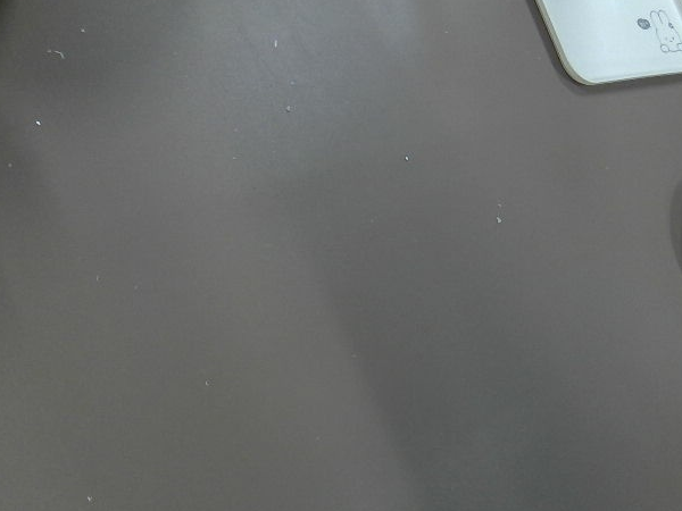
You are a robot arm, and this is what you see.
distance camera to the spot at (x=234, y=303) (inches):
14.7
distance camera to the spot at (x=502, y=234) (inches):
19.8
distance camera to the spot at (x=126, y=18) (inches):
15.5
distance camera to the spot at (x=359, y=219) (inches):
17.2
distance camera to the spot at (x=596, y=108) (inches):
24.3
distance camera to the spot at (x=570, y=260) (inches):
21.0
